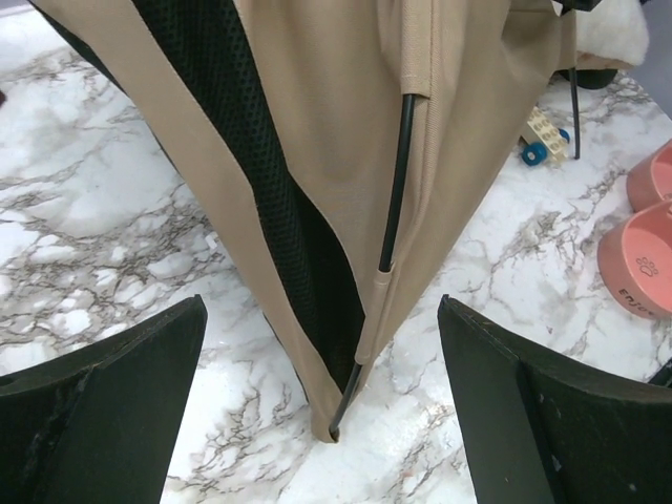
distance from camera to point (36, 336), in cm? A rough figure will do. about 34 centimetres
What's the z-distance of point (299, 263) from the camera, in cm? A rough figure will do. about 27 centimetres
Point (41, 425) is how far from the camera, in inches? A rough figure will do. about 3 inches
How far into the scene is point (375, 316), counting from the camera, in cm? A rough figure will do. about 25 centimetres
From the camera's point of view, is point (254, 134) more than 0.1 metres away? yes
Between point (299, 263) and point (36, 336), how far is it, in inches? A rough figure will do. about 10 inches
